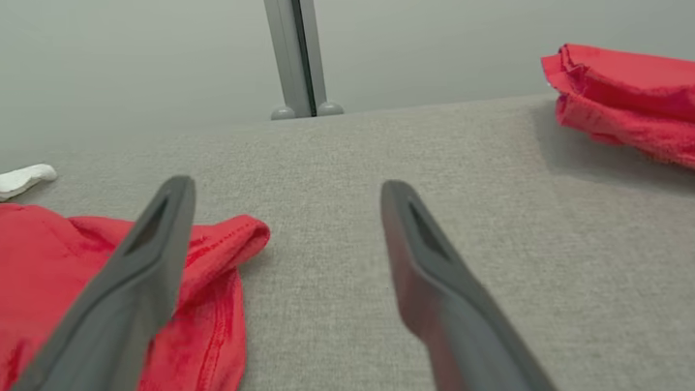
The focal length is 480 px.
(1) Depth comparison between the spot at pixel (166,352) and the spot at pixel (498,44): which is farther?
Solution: spot at pixel (498,44)
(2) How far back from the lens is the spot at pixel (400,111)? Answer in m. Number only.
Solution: 0.395
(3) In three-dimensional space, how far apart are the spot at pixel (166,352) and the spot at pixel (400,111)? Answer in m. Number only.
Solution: 0.272
